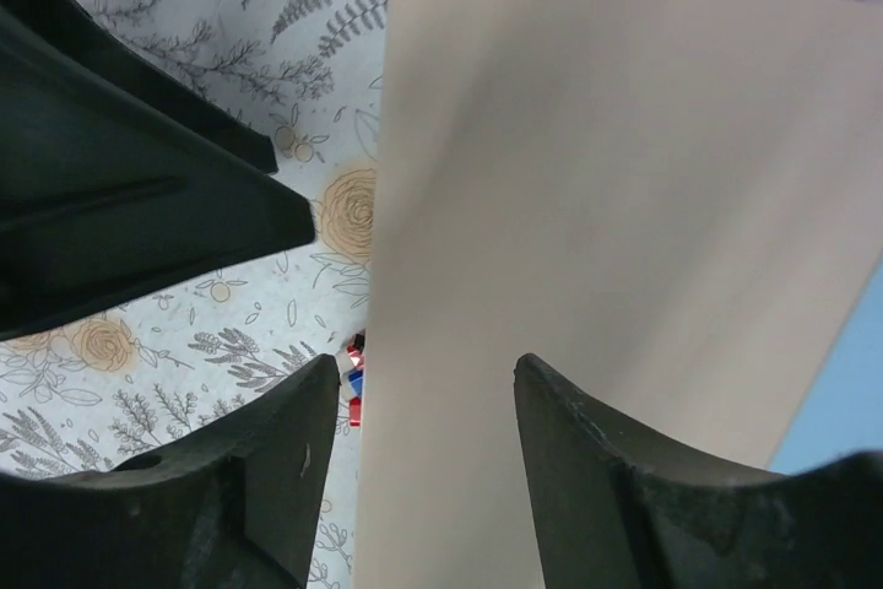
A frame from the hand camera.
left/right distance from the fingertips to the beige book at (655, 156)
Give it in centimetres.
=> 10.1 centimetres right
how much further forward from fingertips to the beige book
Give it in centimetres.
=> 11.6 centimetres
